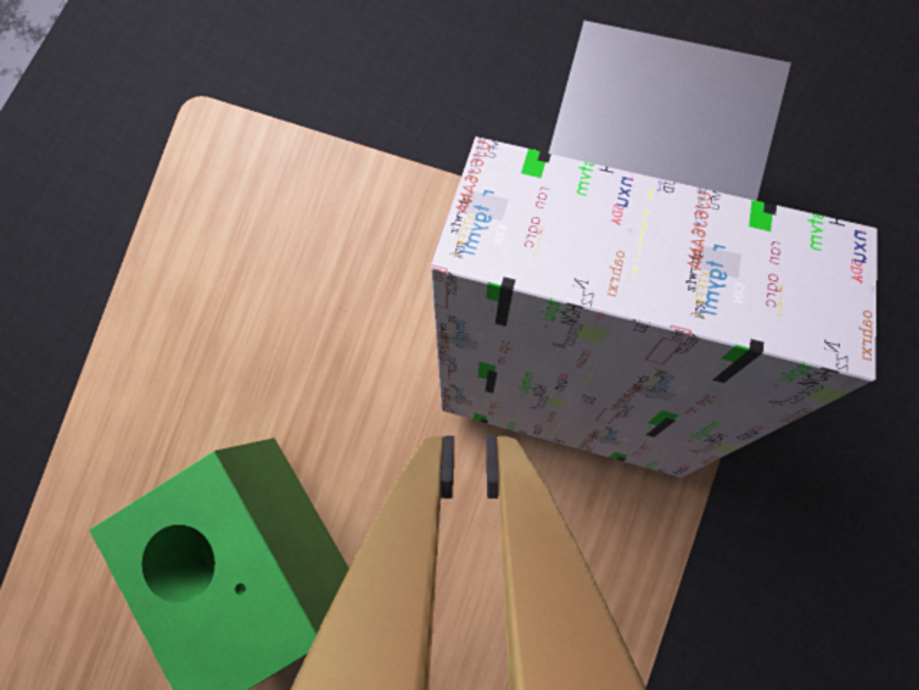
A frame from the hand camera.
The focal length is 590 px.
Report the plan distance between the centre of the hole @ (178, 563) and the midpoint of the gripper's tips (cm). 14
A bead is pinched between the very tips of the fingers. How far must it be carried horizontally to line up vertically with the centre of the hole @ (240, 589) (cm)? 12
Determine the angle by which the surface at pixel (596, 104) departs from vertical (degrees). 90
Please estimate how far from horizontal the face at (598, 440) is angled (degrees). 71
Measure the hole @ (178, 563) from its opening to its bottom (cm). 4
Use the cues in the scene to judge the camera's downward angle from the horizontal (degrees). 84
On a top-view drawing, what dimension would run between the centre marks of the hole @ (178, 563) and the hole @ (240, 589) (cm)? 3
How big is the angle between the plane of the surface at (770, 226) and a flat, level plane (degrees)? 19
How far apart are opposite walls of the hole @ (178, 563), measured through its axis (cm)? 3
